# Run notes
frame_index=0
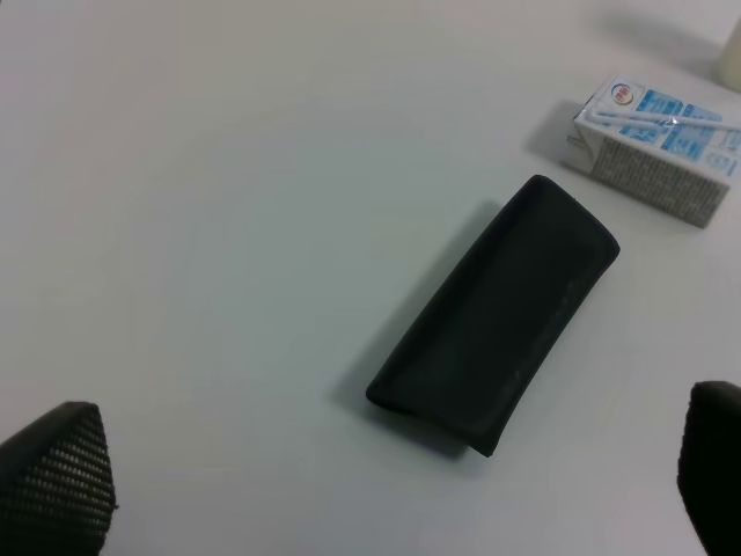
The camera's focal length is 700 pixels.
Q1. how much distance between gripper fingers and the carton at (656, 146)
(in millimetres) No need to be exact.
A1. 393

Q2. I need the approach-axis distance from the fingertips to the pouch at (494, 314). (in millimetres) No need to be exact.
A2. 246

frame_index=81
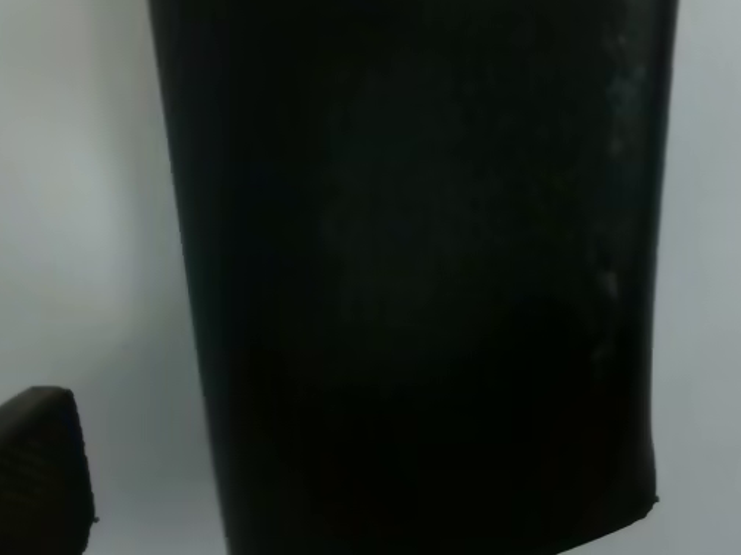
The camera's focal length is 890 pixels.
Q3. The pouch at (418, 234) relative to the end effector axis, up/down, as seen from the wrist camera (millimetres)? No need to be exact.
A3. up by 26

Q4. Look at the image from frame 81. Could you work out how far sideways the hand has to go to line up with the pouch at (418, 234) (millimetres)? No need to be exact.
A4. left by 4

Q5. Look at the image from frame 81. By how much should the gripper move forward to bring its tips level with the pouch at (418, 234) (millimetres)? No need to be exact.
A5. 11

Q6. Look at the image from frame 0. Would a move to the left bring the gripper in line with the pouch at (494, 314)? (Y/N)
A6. N.

